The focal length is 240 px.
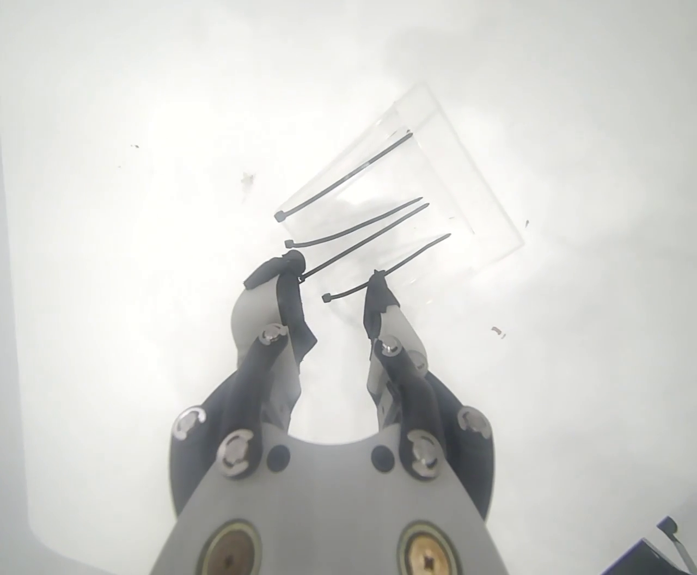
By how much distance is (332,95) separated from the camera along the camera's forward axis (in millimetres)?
151

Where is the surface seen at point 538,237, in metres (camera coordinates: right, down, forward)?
(0.134, -0.032, 0.160)

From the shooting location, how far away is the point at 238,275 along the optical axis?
0.189m

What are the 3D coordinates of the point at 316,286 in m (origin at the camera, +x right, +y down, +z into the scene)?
(-0.014, 0.000, 0.185)

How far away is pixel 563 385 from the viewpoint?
0.184 meters

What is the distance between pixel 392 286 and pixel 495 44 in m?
0.150

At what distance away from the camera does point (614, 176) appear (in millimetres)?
147

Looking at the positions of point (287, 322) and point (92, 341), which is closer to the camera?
point (287, 322)

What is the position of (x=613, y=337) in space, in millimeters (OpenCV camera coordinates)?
(196, 37, 171)

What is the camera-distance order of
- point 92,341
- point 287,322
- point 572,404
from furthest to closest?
point 92,341 → point 572,404 → point 287,322

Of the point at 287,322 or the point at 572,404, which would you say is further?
the point at 572,404

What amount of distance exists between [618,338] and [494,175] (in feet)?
0.480

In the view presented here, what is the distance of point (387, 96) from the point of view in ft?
0.486

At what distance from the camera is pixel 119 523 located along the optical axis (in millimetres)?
292

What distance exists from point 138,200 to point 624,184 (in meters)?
0.323

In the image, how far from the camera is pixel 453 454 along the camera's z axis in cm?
6.5

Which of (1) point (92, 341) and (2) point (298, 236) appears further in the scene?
(1) point (92, 341)

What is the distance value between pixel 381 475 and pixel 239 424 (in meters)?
0.038

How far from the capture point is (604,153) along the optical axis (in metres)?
0.144

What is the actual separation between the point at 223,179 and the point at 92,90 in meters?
0.102

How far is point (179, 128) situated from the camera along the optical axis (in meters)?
0.165

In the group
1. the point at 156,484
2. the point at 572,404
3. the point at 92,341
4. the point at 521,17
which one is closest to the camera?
the point at 521,17

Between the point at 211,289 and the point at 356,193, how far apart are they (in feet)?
0.444
